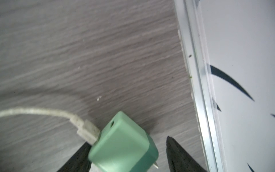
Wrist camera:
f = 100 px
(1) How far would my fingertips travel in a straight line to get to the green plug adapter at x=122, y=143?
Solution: I'd put it at 0.024 metres.
